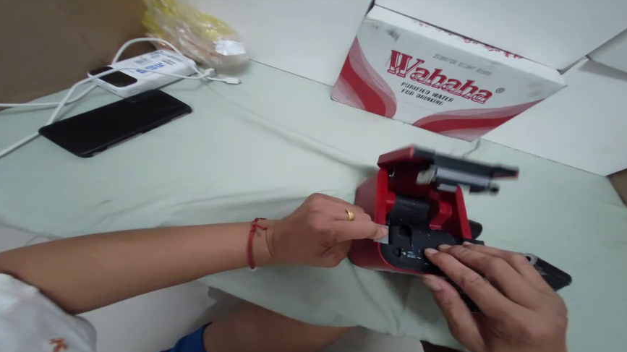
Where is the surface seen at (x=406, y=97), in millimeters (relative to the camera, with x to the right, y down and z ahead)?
(176, -196, 414)

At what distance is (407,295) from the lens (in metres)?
0.277

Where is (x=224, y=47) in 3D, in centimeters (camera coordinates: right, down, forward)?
(-14.4, -27.8, 37.8)

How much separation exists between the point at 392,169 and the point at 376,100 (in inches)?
9.85

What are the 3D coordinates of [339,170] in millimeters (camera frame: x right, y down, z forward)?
(43, -13, 360)

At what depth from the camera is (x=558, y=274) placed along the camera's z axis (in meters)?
0.305

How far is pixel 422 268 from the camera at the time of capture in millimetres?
212

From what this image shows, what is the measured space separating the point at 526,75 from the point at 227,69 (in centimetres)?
50.6

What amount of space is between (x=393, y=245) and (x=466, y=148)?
398 millimetres

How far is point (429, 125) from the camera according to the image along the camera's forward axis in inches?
18.43

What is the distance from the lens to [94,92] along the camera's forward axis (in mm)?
368

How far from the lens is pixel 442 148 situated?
0.463m

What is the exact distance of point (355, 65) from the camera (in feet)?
1.252

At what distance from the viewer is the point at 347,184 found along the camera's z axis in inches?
13.82

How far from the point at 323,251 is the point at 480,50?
1.446 feet

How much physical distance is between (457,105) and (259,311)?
54.3 centimetres

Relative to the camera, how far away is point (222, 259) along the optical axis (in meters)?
0.224
